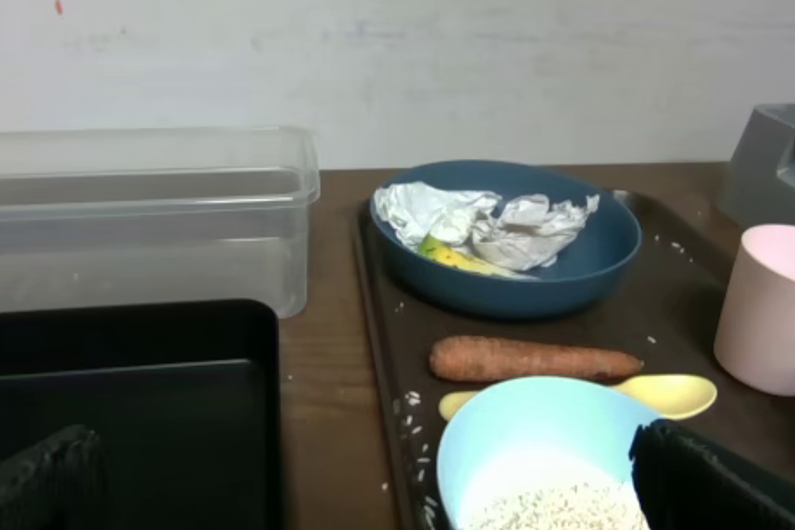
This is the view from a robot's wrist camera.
Horizontally, relative to the light blue bowl at (x=544, y=425), is the pale yellow spoon at (x=679, y=394) left or right in the picture?
Answer: Right
To avoid a collision with the carrot at (x=471, y=359), should the gripper sidestep left or right?
Answer: Left
